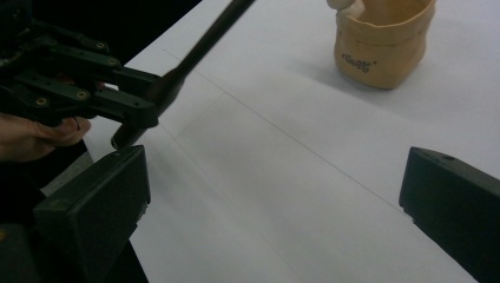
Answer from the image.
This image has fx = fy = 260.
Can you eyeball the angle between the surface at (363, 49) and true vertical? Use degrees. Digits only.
3
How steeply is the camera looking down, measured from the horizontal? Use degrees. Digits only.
52
